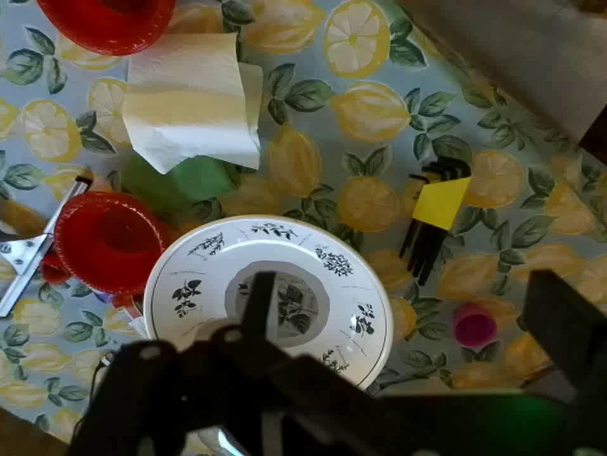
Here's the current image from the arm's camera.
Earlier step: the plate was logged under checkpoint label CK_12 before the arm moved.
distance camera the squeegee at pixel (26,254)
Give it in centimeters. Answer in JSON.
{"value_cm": 64.8}
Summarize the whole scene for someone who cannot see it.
The camera looks down at a table covered with a patterned cloth, with dark gripper parts along the bottom of the view. A large white plate sits near the middle, with red bowls, a paper towel and a squeegee-like tool to the left. To the right are a set of black hex keys in a yellow holder and a small pink object.
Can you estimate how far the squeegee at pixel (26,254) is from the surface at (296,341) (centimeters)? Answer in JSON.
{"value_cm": 39.4}
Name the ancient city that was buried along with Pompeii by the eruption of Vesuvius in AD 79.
Herculaneum
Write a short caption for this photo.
A robot gripper hovers over a table scattered with dishes, tools and a folded paper towel.
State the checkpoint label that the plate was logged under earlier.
The plate was logged under checkpoint label CK_12.
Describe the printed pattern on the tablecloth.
The tablecloth is printed with yellow lemons, both whole and sliced, and green leaves on a pale blue-grey background.
